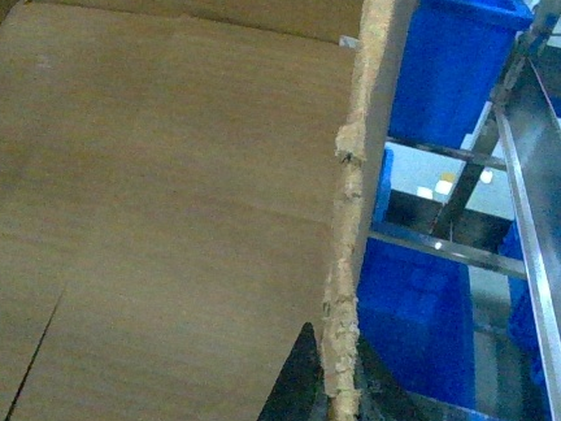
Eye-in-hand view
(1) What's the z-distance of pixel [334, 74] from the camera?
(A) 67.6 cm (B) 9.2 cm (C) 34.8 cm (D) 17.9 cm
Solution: (C)
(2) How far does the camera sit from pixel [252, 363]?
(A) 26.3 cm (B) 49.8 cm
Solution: (A)
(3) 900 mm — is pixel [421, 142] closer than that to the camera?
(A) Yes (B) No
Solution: (A)
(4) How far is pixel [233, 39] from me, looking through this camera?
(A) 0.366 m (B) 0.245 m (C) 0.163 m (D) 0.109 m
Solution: (A)
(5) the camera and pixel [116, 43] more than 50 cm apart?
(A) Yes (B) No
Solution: (B)
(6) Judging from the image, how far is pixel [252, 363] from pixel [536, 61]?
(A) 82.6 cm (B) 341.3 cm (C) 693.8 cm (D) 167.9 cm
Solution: (A)
